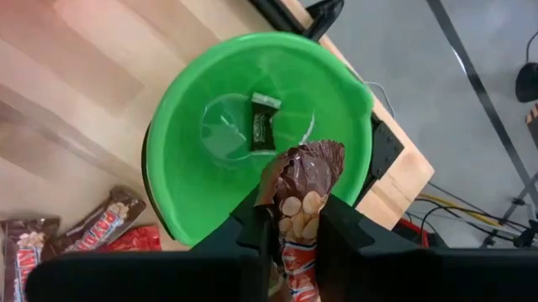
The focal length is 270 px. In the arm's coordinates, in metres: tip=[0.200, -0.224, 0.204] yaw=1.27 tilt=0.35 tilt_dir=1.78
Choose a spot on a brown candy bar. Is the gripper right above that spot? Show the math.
Brown candy bar: at (300, 193)
Going straight down, the gripper lands at: (221, 132)
Offset right in the picture ≈ -0.008 m, after correcting for the viewing angle (in raw pixels, the point is right of the landing spot)
Offset up in the picture ≈ 0.010 m, after correcting for the viewing angle (in raw pixels, the point is below the landing spot)
Picture right, in the arm's axes = (cos(yaw), sin(yaw)) = (cos(1.27), sin(1.27)) = (0.296, 0.955)
Picture up, in the arm's axes = (-sin(yaw), cos(yaw)) = (-0.955, 0.296)
Move = offset right * picture right + offset up * picture up = -0.008 * (0.296, 0.955) + 0.010 * (-0.955, 0.296) = (-0.012, -0.005) m
New position = tip + move = (0.200, -0.224) + (-0.012, -0.005) = (0.188, -0.229) m
Length of the move = sqrt((-0.012)^2 + (-0.005)^2) = 0.013 m
Lined up (within 0.02 m)? 0.013 < 0.02, so yes
